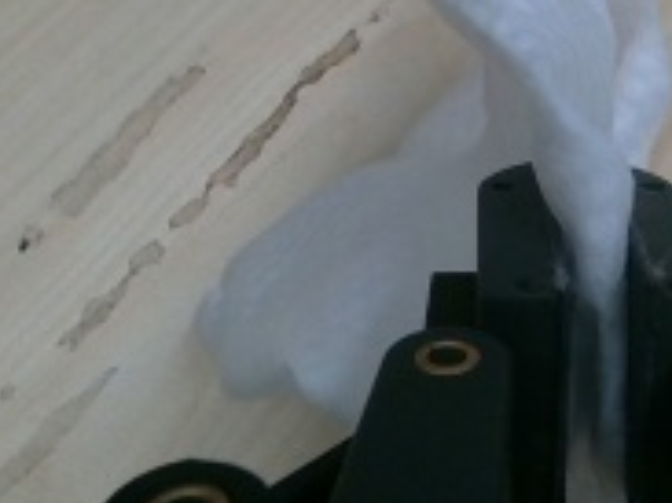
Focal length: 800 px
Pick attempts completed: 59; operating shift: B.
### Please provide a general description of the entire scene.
A black gripper at the lower right is positioned around a soft, crumpled white material. Part of the material rests on a pale, wood-like surface. The surface bears several irregular brownish marks running diagonally.

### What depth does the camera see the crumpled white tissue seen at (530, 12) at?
Looks like 9 cm.

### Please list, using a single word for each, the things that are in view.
Tissue, gripper, table

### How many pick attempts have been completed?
59 pick attempts

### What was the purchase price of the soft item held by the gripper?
The price of the item cannot be determined from the photo.

